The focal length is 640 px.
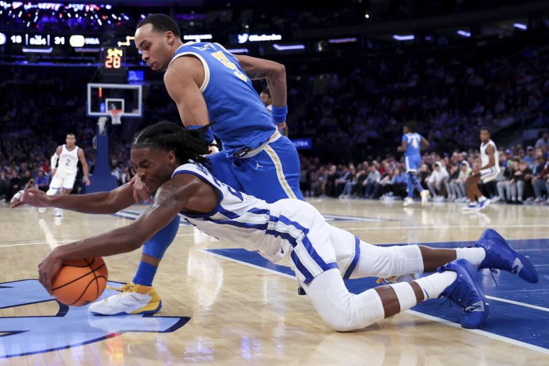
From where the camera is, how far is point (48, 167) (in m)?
24.6

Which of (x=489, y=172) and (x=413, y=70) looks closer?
(x=489, y=172)

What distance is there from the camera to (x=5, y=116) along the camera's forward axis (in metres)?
31.5

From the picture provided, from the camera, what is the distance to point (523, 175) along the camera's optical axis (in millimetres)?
17000

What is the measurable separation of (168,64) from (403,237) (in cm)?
517

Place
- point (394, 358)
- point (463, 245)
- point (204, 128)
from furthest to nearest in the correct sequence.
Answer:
point (463, 245)
point (204, 128)
point (394, 358)

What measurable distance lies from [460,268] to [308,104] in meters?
30.6

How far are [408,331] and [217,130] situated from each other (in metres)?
1.66

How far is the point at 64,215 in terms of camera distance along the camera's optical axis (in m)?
13.7

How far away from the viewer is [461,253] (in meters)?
4.12

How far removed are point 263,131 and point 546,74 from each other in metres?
22.8

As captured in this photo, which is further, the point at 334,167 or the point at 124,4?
the point at 124,4

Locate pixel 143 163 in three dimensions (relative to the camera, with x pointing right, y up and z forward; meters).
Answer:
(-0.67, 0.10, 3.28)

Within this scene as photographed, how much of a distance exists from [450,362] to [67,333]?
196 cm

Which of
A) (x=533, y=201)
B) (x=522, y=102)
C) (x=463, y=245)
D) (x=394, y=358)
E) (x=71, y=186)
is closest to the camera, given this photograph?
(x=394, y=358)

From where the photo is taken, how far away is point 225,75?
3916mm

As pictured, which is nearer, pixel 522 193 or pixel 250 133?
pixel 250 133

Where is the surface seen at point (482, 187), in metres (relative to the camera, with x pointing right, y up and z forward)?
(5.99, -0.14, 18.36)

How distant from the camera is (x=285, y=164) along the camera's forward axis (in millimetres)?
4000

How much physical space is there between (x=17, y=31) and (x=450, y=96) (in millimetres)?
21031

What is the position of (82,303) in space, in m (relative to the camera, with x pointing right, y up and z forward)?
(-0.95, -0.60, 3.16)

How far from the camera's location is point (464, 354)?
2971 millimetres

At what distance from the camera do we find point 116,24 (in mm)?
34094
